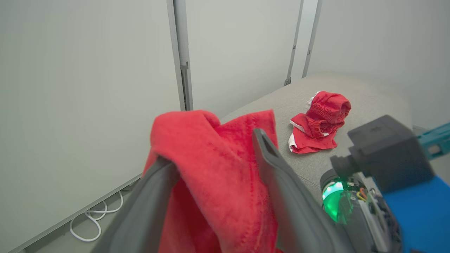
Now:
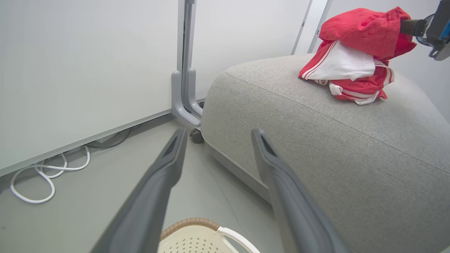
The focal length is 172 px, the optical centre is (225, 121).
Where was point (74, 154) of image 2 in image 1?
[110, 197]
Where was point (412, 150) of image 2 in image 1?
hidden
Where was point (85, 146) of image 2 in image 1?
[119, 191]
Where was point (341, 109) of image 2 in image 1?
[297, 159]
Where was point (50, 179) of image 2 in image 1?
[97, 221]
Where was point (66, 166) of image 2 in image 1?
[106, 209]
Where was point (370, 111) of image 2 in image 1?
[319, 159]
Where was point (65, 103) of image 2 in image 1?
[103, 164]
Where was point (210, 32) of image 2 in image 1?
[205, 83]
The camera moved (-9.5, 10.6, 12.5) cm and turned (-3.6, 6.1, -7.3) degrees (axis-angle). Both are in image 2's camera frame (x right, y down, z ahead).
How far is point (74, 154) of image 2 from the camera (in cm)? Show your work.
Match in image 1: (110, 197)
Lens distortion: too large to triangulate
Estimated depth ≈ 53.9 cm
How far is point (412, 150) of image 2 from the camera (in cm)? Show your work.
Match in image 1: hidden, so can't triangulate
Estimated depth ≈ 24.6 cm
